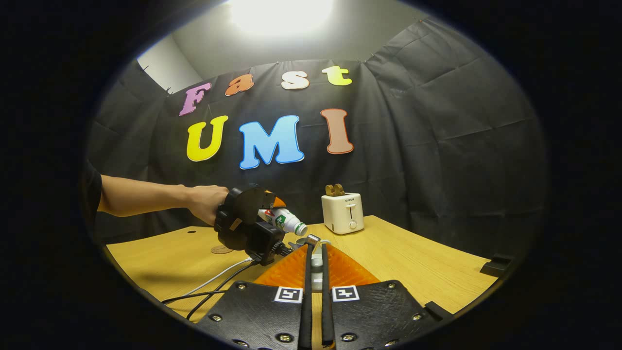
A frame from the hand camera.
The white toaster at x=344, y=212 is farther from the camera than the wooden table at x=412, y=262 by 31.6cm.
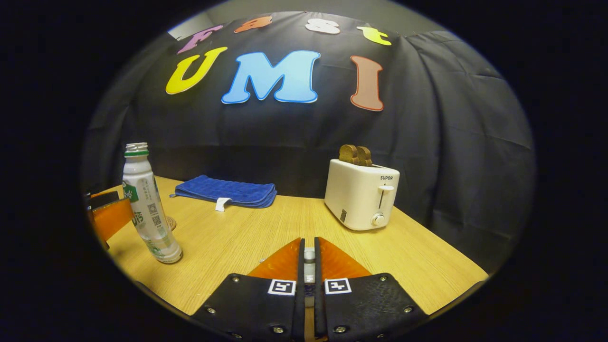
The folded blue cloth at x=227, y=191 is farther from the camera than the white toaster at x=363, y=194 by 15.7cm.
